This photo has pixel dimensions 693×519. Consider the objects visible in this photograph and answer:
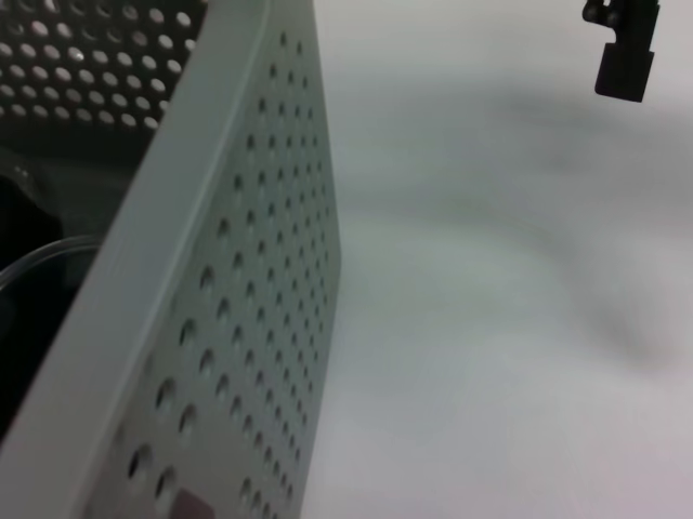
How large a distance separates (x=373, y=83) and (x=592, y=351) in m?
0.17

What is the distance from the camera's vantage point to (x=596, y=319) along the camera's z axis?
24.0cm

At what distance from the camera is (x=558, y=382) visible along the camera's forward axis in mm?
228

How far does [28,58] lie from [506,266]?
0.20 m

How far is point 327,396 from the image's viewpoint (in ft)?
0.76

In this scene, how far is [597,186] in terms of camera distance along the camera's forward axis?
27.4 cm

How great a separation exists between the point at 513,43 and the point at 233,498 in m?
0.27

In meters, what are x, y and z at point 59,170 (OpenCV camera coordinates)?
(-0.125, -0.042, 0.298)

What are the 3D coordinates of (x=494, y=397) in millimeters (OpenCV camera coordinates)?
(53, 46, 226)

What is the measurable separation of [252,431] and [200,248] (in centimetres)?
5.8

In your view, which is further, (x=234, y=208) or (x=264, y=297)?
(x=264, y=297)

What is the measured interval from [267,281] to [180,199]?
0.06 meters

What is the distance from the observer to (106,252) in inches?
3.25

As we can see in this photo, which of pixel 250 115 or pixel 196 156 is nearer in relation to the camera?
pixel 196 156

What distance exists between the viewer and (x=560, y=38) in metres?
0.33

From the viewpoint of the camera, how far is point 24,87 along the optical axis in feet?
0.87

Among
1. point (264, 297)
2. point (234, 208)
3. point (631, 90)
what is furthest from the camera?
point (631, 90)

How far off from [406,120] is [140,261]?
24.1 centimetres

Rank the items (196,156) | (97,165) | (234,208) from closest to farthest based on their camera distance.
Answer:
(196,156), (234,208), (97,165)

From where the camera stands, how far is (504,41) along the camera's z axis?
33.1cm

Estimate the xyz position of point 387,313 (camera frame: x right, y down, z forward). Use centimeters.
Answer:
(1.8, 1.9, 24.9)

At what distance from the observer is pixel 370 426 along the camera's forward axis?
225 millimetres

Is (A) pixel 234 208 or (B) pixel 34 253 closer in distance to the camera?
(A) pixel 234 208
